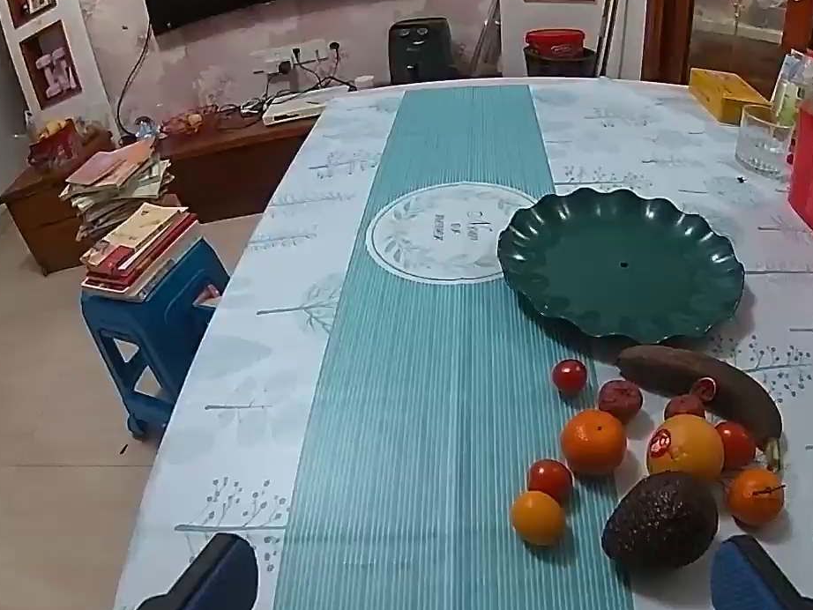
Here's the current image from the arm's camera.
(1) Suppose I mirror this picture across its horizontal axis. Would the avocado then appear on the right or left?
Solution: right
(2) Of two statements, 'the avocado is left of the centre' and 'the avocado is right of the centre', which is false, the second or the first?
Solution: the first
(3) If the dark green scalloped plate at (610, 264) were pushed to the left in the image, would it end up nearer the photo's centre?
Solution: yes
